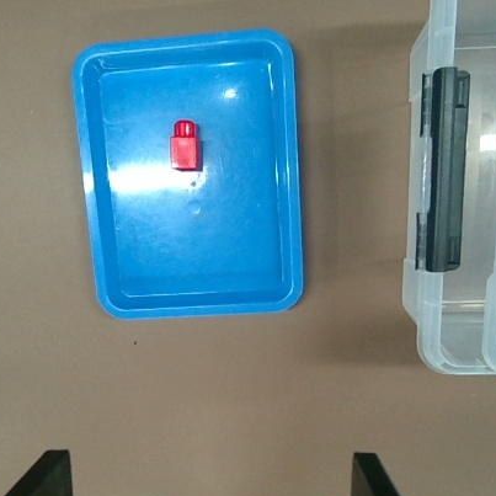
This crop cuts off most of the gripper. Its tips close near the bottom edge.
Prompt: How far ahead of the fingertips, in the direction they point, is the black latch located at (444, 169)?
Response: 274 mm

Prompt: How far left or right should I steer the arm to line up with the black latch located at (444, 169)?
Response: Right by 191 mm

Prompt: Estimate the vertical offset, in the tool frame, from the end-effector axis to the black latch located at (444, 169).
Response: Up by 156 mm

